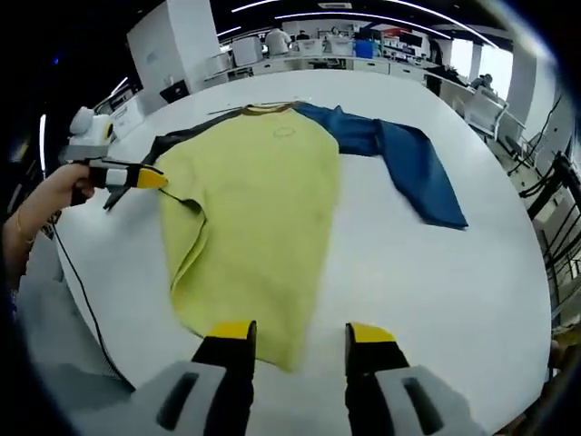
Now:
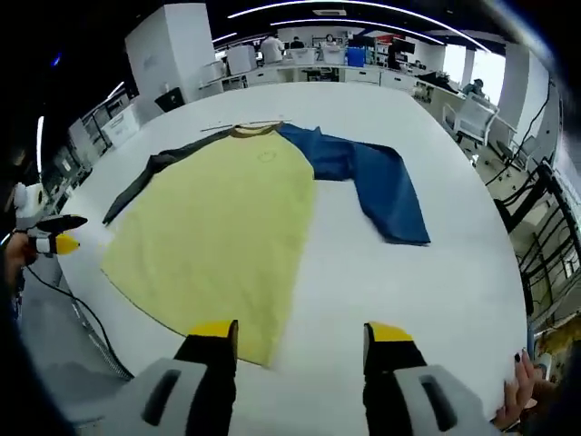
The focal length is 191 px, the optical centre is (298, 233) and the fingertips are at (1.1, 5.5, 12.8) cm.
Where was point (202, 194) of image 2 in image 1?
[212, 171]
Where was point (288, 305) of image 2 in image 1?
[314, 295]
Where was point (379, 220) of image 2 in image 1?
[415, 199]
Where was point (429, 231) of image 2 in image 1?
[465, 214]
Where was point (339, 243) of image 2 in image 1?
[375, 223]
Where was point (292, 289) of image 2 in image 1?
[319, 276]
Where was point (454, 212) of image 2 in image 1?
[483, 196]
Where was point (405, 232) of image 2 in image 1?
[441, 213]
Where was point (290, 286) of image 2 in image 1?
[317, 273]
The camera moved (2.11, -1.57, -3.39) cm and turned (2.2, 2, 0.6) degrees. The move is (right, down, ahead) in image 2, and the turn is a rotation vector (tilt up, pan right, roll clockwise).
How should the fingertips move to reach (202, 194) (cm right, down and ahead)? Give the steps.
Match in image 1: (212, 171)
Lens distortion: too large to triangulate
Depth by eye ~ 27.3 cm
Right of the camera ~ -15.1 cm
Down from the camera ~ -6.1 cm
Offset = (right, down, depth) - fingertips = (-15.1, -6.1, 27.3) - (1.1, 5.5, 12.8) = (-16.2, -11.6, 14.5) cm
Between the fingers? no
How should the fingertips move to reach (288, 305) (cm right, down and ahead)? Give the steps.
Match in image 1: (314, 295)
Lens distortion: too large to triangulate
Depth by eye ~ 16.7 cm
Right of the camera ~ -0.9 cm
Down from the camera ~ 6.7 cm
Offset = (right, down, depth) - fingertips = (-0.9, 6.7, 16.7) - (1.1, 5.5, 12.8) = (-2.0, 1.2, 3.9) cm
Between the fingers? no
